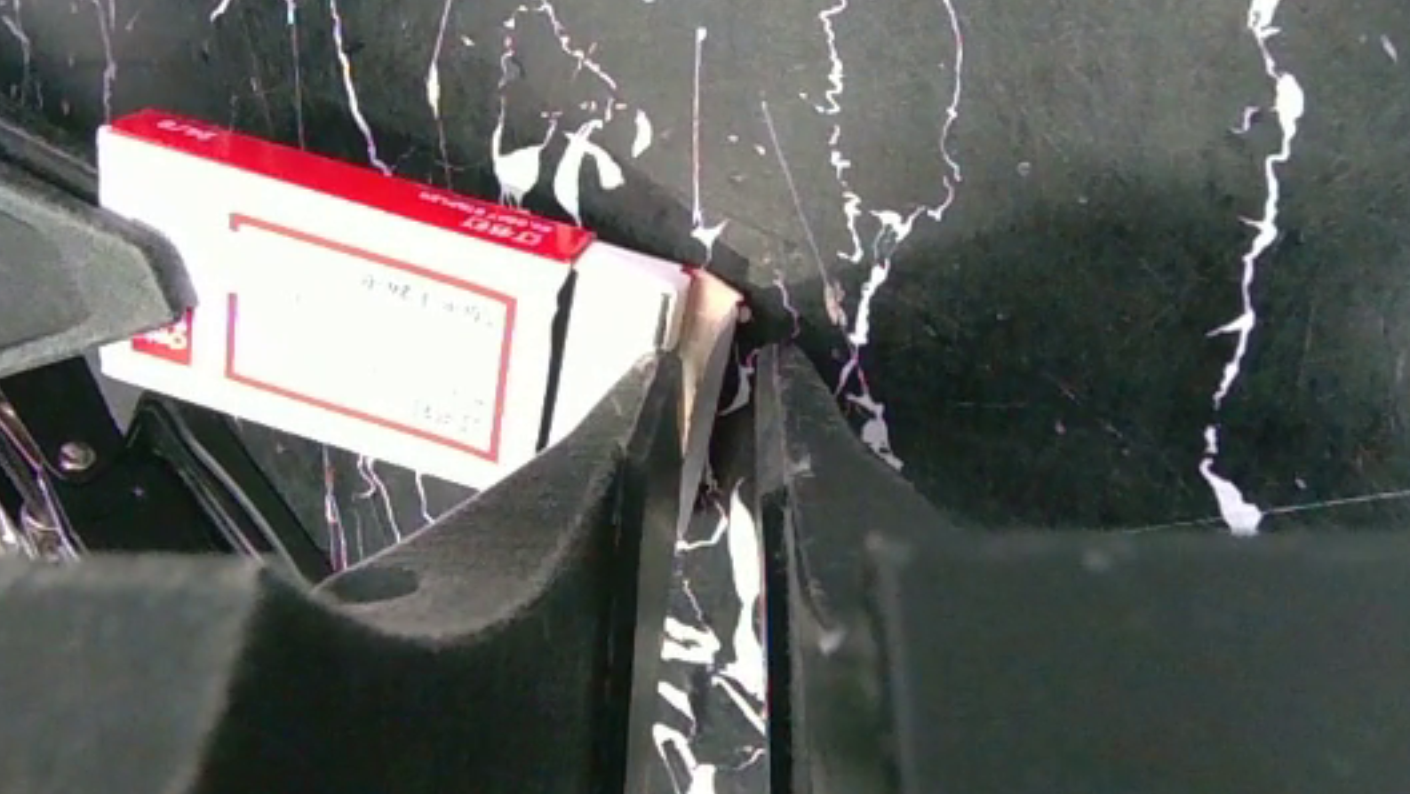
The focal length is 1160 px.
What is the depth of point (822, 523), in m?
0.09
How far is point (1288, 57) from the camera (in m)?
0.11
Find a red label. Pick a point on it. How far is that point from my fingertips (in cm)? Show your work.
Where the fingertips would meet: pixel (713, 375), depth ≈ 14.9 cm
Red label: pixel (446, 211), depth ≈ 15.5 cm
Forward = object depth - fingertip depth = 15.5 - 14.9 = 0.6 cm
Right of the fingertips ≈ -3.6 cm
Down from the fingertips ≈ -2.1 cm
Total distance = √(forward² + right² + down²) = √(0.6² + (-3.6)² + (-2.1)²) = 4.2 cm
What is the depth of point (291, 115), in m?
0.19
